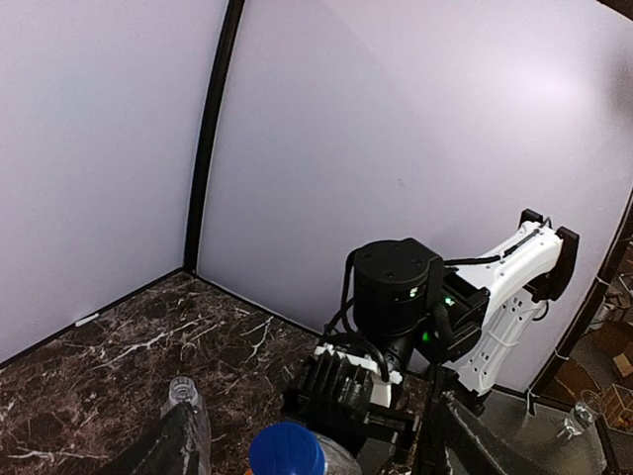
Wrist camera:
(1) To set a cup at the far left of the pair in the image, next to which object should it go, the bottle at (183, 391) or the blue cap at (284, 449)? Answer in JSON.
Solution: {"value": "the bottle"}
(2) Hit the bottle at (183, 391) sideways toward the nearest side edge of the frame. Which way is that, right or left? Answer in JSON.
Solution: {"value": "left"}
